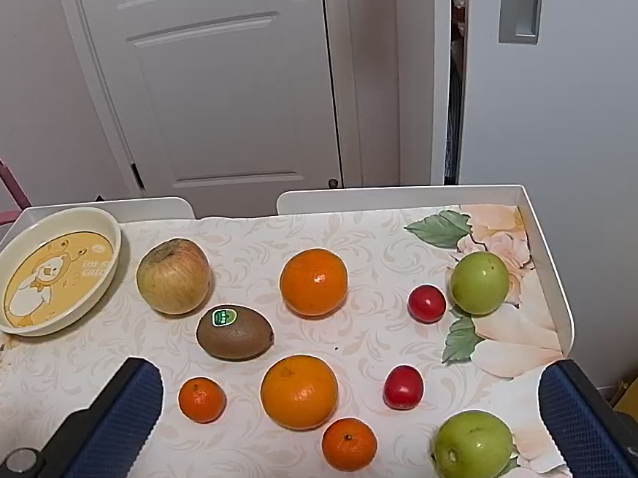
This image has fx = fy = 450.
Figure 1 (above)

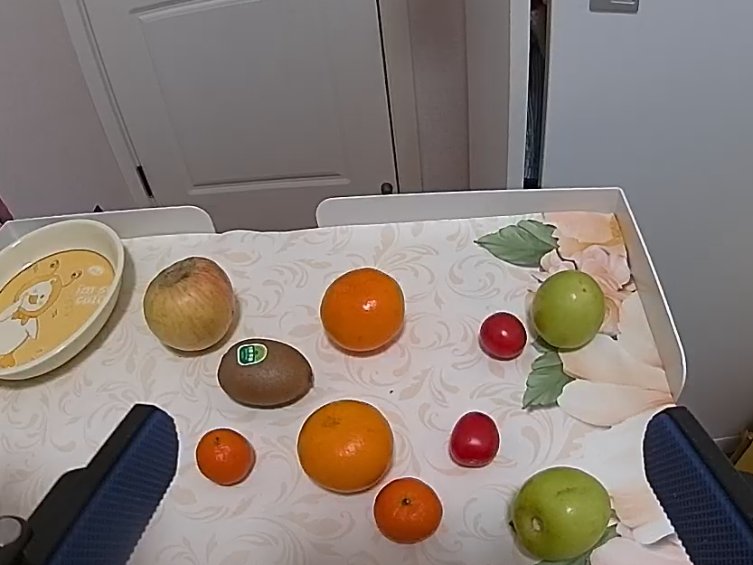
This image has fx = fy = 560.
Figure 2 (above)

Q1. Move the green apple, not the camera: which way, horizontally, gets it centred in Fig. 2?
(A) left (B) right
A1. (A) left

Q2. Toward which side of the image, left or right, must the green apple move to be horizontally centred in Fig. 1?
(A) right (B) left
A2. (B) left

